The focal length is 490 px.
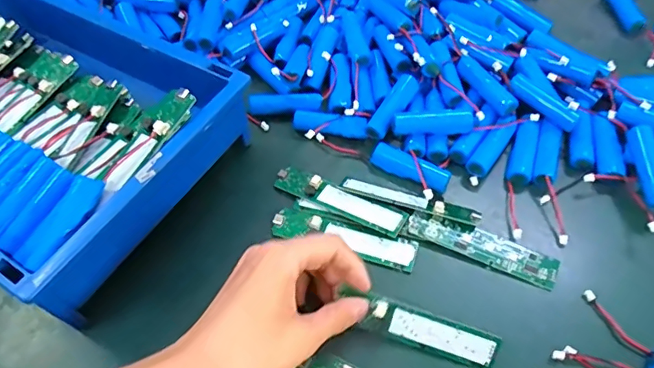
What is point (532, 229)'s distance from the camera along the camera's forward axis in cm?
39.4

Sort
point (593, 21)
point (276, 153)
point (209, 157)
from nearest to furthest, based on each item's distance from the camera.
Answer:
point (209, 157)
point (276, 153)
point (593, 21)

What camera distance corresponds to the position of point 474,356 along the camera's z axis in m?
0.34

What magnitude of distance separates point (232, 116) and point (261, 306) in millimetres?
162

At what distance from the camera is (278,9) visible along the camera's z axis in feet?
1.75

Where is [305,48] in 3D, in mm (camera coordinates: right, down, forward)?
(-22, -136, 498)

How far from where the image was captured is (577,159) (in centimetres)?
41.7

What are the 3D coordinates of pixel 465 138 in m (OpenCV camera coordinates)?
(0.120, -0.039, 0.425)

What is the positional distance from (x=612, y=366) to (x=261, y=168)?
12.09 inches

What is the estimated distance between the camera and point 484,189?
0.42m

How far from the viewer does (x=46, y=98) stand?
419mm

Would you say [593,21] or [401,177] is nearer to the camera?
[401,177]

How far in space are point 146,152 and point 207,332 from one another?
0.13 metres

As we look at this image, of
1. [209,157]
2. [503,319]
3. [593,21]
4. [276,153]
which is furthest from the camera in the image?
[593,21]

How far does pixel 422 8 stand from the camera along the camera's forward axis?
0.49 meters

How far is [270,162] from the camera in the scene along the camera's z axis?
1.465 feet

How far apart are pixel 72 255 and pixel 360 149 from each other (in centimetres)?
24.8

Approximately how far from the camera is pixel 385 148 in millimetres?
429

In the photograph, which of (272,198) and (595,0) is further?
(595,0)

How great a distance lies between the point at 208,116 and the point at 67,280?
0.14 metres

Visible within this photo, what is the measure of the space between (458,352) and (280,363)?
126mm

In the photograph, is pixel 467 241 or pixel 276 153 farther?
pixel 276 153

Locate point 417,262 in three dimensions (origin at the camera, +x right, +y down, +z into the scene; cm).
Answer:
(7.0, 6.1, 38.1)
